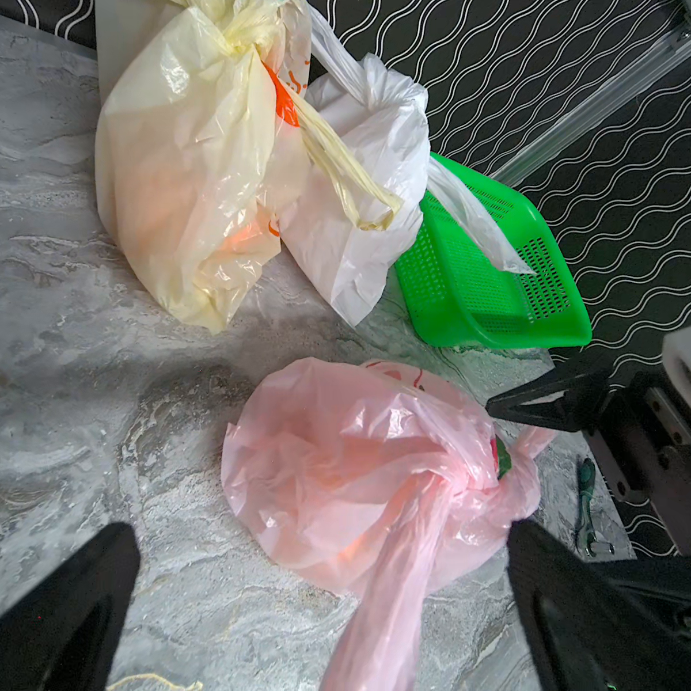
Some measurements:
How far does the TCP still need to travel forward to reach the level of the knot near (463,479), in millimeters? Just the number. 92
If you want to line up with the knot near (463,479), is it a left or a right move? right
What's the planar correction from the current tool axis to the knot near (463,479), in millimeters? 75 right, then 78 down
